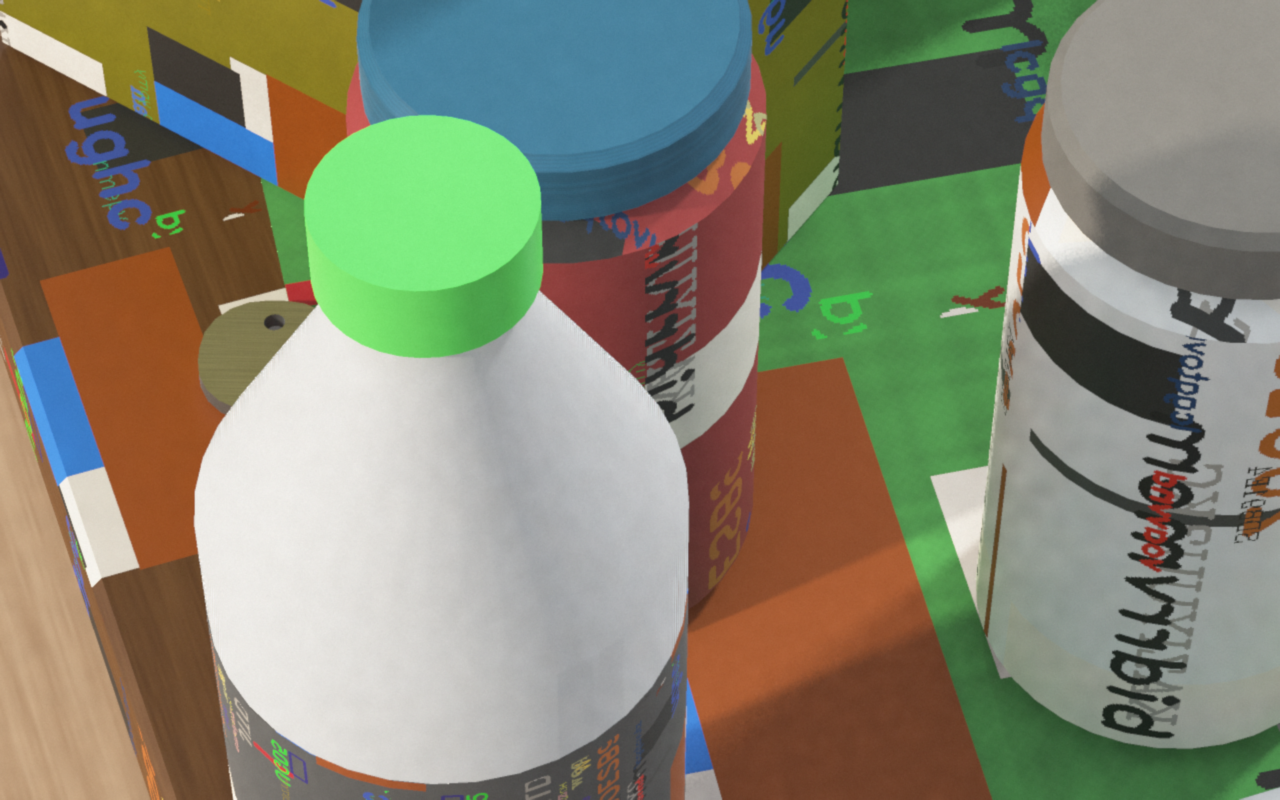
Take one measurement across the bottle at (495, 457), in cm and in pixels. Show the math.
Real size ≈ 6.6 cm
Opposite edges: (203, 457), (682, 457)
Size in pixels = 682 − 203 = 479 px
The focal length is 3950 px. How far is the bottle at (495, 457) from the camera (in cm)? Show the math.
Depth = focal length × real size / size in pixels = 3950 × 6.6 / 479 = 54.4 cm
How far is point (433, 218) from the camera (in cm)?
49.8
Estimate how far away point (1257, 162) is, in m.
0.594
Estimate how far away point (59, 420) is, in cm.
73.7
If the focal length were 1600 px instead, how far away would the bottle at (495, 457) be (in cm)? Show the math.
Depth = focal length × real size / size in pixels = 1600 × 6.6 / 479 = 22.0 cm
